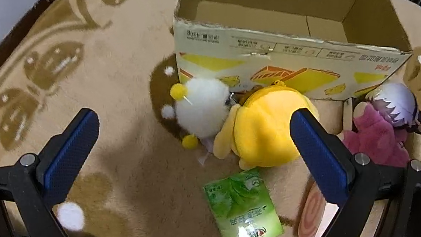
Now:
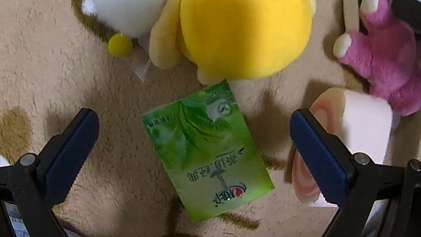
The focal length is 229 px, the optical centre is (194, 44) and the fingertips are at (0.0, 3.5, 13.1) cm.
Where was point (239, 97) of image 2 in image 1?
[264, 176]
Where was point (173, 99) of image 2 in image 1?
[223, 177]
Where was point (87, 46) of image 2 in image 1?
[164, 138]
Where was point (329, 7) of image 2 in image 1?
[332, 114]
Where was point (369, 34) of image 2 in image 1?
[358, 131]
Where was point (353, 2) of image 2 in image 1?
[350, 109]
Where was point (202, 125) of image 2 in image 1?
[242, 191]
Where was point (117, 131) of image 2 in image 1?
[179, 196]
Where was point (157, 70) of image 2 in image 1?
[213, 159]
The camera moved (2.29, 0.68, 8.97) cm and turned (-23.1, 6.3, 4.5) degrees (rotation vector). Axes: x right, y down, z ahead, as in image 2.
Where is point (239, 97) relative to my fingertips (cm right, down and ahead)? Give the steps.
Match in image 1: (264, 176)
Lens distortion: too large to triangulate
Estimated depth ≈ 14.9 cm
Right of the camera ≈ 3.0 cm
Down from the camera ≈ 3.6 cm
From the fingertips = (right, down, depth) - fingertips = (3.0, 3.6, 14.9) - (0.0, 3.5, 13.1) = (3.0, 0.1, 1.8) cm
Between the fingers? no
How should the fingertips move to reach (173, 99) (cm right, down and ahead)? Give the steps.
Match in image 1: (223, 177)
Lens distortion: too large to triangulate
Estimated depth ≈ 14.6 cm
Right of the camera = (x - centre x) × depth / focal length = (173 - 194) × 14.6 / 229 = -1.3 cm
Down from the camera = (y - centre y) × depth / focal length = (99 - 44) × 14.6 / 229 = 3.5 cm
From the fingertips = (right, down, depth) - fingertips = (-1.3, 3.5, 14.6) - (0.0, 3.5, 13.1) = (-1.3, 0.0, 1.5) cm
Between the fingers? maybe
